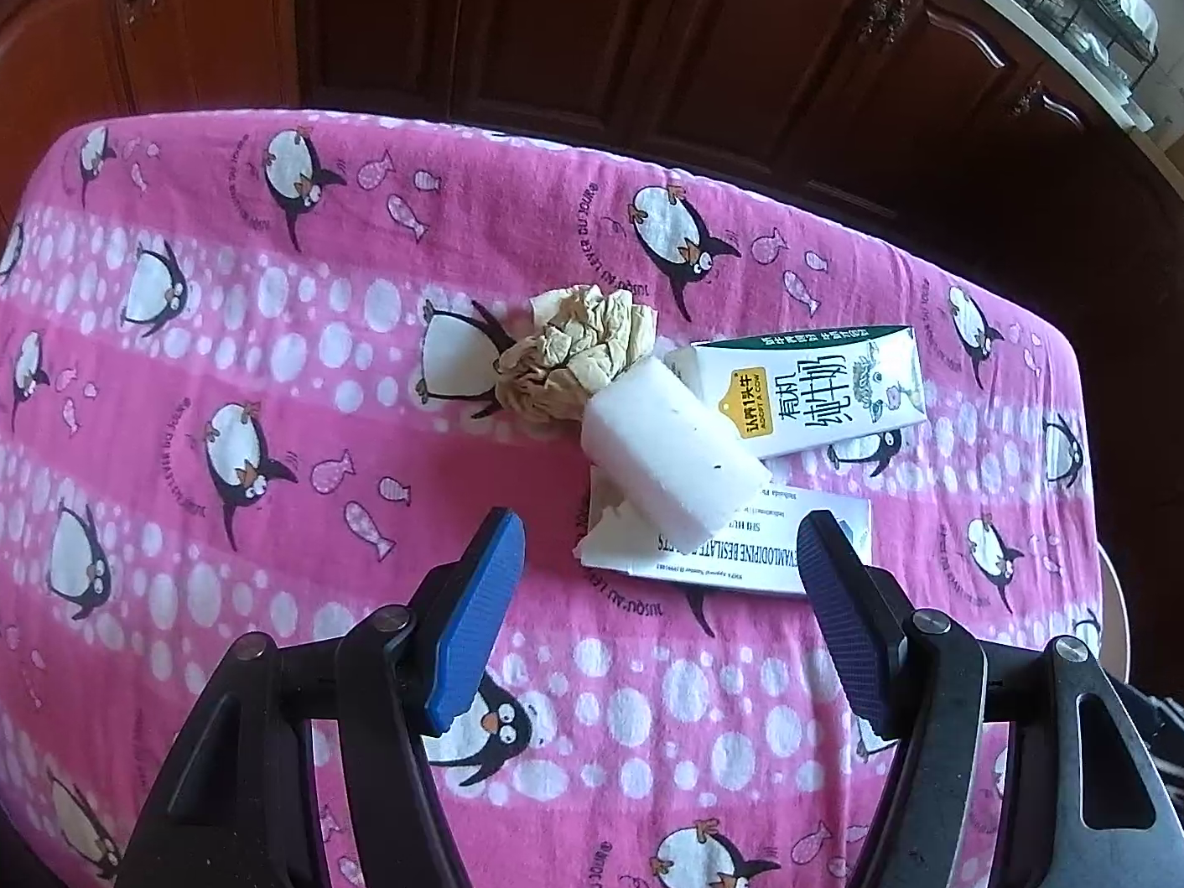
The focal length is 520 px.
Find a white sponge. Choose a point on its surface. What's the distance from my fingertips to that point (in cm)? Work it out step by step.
Where the fingertips would meet: at (657, 530), depth ≈ 13.1 cm
White sponge: at (682, 466), depth ≈ 15.6 cm
Ahead = object depth - fingertip depth = 15.6 - 13.1 = 2.5 cm
Right of the fingertips ≈ 0.8 cm
Down from the fingertips ≈ -1.3 cm
Total distance = sqrt(ahead^2 + right^2 + down^2) = sqrt(2.5^2 + 0.8^2 + (-1.3)^2) = 2.9 cm
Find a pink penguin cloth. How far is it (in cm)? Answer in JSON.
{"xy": [254, 322], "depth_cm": 18.9}
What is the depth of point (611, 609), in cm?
18.4
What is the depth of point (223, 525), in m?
0.147
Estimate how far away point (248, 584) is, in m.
0.141
